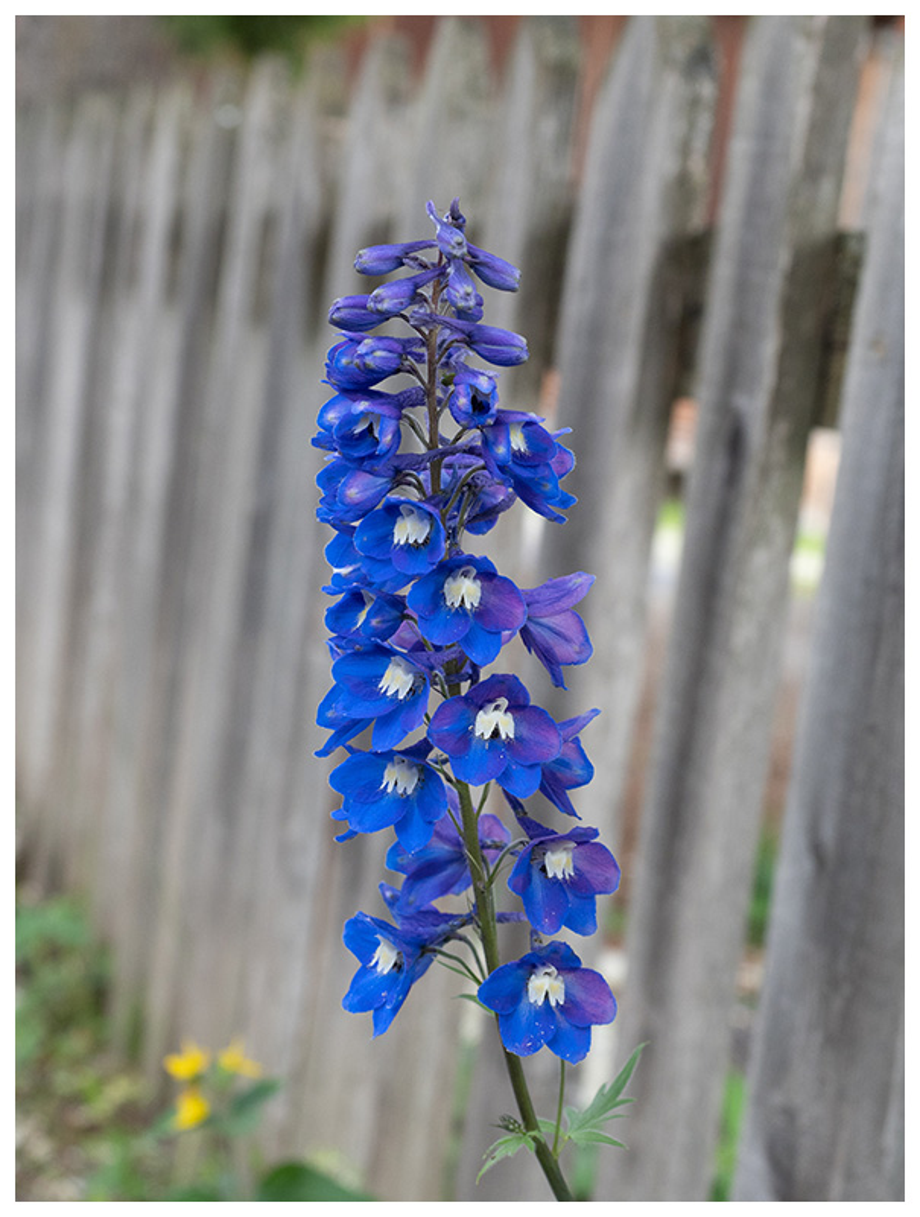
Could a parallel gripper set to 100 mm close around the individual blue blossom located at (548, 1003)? Yes
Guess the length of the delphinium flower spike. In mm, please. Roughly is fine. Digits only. 340
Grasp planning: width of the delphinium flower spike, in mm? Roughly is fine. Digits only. 86
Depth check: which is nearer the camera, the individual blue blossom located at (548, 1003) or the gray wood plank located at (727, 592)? individual blue blossom
